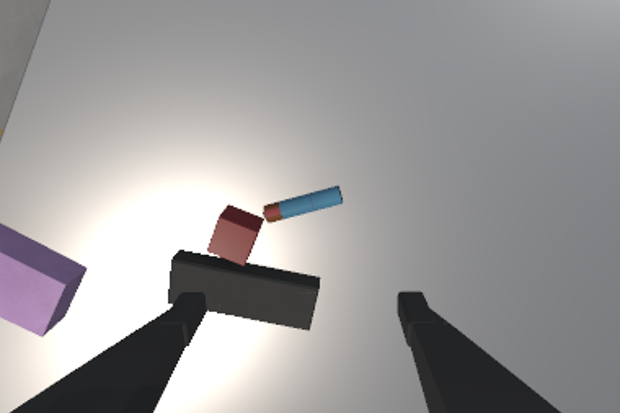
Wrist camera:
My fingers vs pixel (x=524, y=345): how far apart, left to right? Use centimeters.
Right 13.6 centimeters
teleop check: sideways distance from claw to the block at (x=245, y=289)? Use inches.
Left 1.5 inches
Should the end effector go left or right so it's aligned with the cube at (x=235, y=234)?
Left
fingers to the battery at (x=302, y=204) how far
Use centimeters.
~9.0 centimeters
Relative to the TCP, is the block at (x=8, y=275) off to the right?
No
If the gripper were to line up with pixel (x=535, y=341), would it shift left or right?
Right
